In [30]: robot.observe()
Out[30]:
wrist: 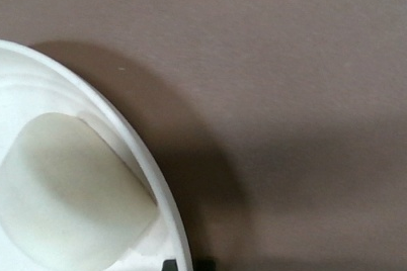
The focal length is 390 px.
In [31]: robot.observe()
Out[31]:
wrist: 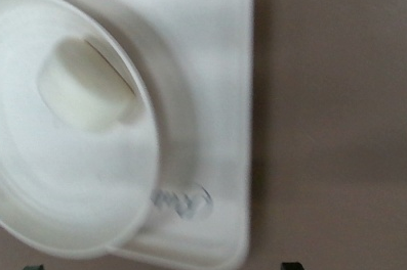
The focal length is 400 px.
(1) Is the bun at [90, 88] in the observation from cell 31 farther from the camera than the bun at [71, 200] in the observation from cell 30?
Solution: yes
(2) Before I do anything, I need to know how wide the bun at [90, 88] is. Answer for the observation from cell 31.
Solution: 6.8 centimetres
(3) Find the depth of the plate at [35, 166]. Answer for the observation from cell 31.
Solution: 33.7 centimetres
